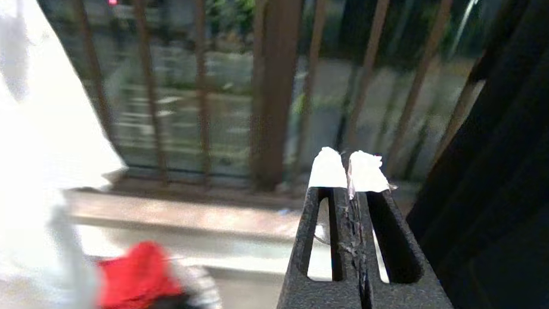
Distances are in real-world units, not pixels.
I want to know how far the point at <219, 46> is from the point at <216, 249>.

Straight line: 60.9 centimeters.

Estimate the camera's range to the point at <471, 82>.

85.3 centimeters, roughly.

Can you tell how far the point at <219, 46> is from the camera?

Looks like 89.6 centimeters.

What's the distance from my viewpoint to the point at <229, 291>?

It's about 115.4 centimeters away.

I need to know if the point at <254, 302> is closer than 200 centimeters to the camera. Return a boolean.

True

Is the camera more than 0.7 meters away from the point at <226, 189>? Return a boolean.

True

